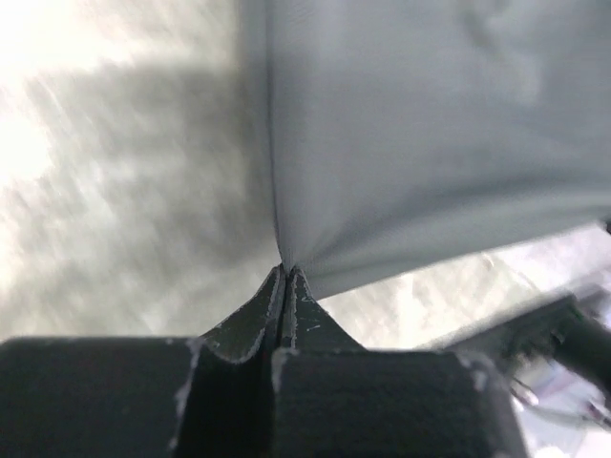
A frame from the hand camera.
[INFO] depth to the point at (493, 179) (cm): 19.7
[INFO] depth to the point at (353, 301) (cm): 24.6
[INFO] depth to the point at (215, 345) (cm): 7.3
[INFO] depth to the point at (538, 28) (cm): 21.1
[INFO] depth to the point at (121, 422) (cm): 2.9
